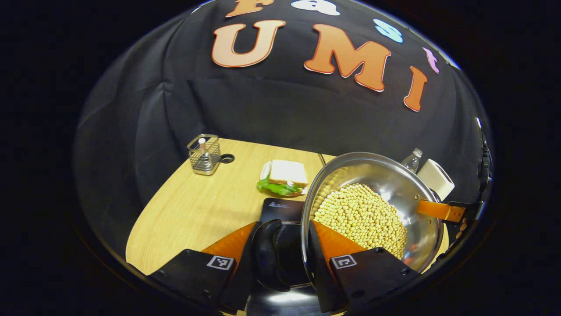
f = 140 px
Prompt: Which of these is closer to the viewer: point (310,56) or point (211,130)? Use a full sentence.
Response: Between point (211,130) and point (310,56), the nearer to the camera turns out to be point (310,56).

Prompt: Which of point (194,185) and point (381,236) is the camera farther from? Use a full sentence.
Response: Of point (194,185) and point (381,236), the one with the larger depth is point (194,185).

Prompt: For this photo, is point (190,106) or point (357,185) closer to the camera? Use a full sentence.
Response: Weighing point (190,106) against point (357,185) for camera distance, the nearer is point (357,185).

Prompt: How far back from the lens is point (175,217)? Measure in millimeters. Use a full sentence.
Response: Measured from the camera, point (175,217) is 238 millimeters away.

